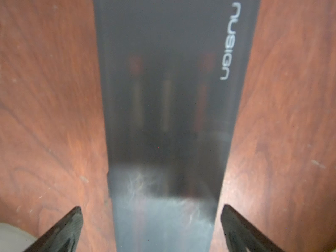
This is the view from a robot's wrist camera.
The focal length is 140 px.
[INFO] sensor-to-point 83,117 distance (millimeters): 96
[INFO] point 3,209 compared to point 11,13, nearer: point 11,13
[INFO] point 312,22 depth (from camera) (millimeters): 89
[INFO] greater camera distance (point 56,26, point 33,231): point 33,231
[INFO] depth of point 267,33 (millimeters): 89
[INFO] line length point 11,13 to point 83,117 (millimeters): 69
